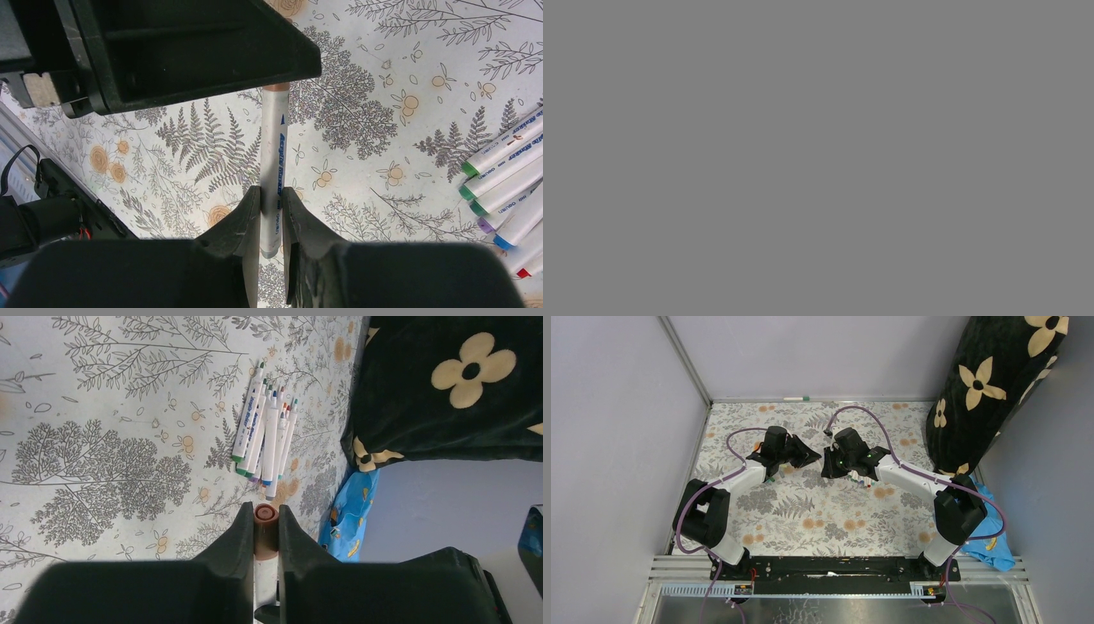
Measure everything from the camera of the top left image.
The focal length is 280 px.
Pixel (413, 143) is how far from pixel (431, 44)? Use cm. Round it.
Around 8 cm.
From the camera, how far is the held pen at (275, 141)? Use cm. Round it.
13 cm or so.
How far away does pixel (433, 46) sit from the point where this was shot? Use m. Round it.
About 0.21 m.
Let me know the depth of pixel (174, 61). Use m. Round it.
It's roughly 0.10 m from the lens.
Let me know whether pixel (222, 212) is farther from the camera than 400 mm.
no
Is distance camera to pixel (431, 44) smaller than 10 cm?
no
